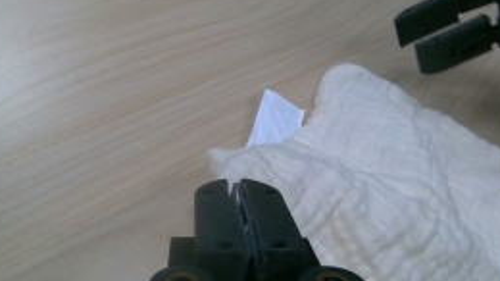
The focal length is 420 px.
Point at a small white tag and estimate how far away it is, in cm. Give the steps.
Pixel: (277, 116)
Edge pixels: (257, 117), (297, 129)
Apparent size = sqrt((297 - 257)**2 + (129 - 117)**2) = 42 px
Actual size ~ 2.6 cm
Depth = focal length * actual size / apparent size = 420 * 2.6 / 42 = 26.0 cm
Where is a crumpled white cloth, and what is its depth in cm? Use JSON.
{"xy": [402, 178], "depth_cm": 22.9}
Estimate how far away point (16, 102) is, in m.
0.226
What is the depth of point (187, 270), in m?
0.076
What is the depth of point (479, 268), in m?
0.207
